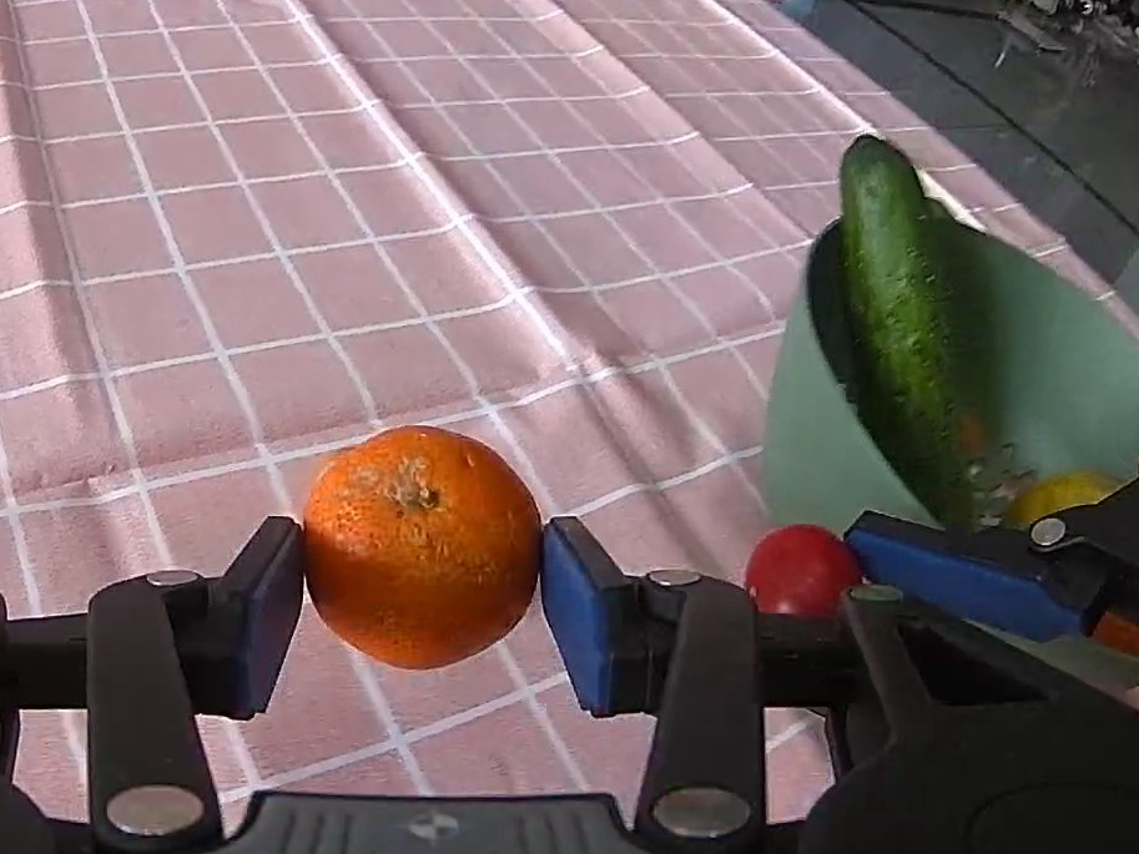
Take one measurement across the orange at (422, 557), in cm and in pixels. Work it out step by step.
Physical size ≈ 4.0 cm
Edge pixels: (422, 428), (422, 668)
Size in pixels = 668 - 428 = 240 px
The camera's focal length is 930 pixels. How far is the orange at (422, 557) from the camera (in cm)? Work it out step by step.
Distance from the camera = focal length * physical size / size in pixels = 930 * 4.0 / 240 = 15.5 cm
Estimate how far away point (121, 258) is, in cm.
32.7
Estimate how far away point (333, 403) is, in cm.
29.7
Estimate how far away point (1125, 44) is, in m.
3.57
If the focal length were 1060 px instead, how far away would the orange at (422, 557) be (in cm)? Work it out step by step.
Distance from the camera = focal length * physical size / size in pixels = 1060 * 4.0 / 240 = 17.7 cm
